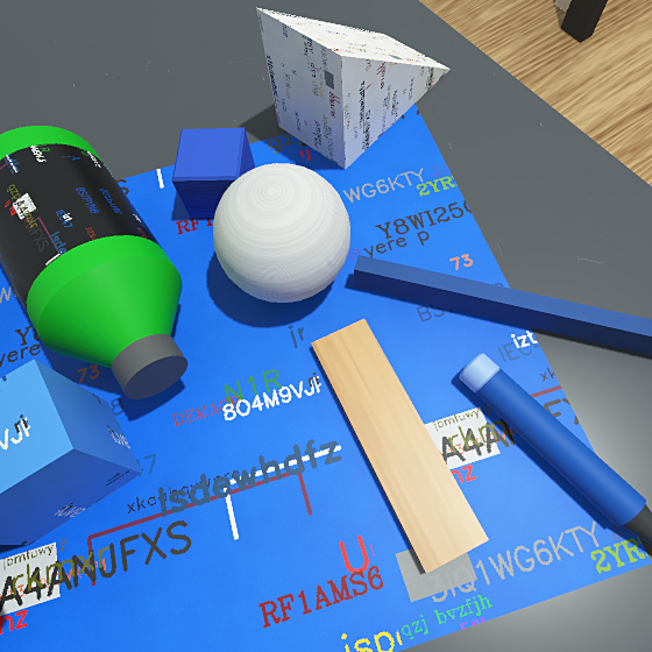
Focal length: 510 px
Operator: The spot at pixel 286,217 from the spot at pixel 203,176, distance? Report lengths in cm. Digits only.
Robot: 7.6
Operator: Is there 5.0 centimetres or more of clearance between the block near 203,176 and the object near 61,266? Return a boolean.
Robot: false
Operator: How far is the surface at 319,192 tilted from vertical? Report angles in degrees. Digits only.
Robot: 52
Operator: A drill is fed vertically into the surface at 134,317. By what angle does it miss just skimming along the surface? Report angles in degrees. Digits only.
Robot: 46
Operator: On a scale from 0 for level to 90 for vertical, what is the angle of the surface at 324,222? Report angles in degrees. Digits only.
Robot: 48
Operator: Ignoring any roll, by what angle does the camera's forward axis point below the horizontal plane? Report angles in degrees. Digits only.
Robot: 66
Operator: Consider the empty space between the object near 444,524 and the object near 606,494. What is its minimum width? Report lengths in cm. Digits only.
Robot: 2.6
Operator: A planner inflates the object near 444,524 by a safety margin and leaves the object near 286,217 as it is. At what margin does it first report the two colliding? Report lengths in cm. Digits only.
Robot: 2.2
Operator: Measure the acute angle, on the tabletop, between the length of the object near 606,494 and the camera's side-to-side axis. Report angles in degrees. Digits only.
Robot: 49
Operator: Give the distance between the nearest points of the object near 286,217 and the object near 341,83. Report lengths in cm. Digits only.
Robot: 4.2
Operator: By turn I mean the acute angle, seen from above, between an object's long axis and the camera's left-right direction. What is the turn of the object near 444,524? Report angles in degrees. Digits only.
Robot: 65
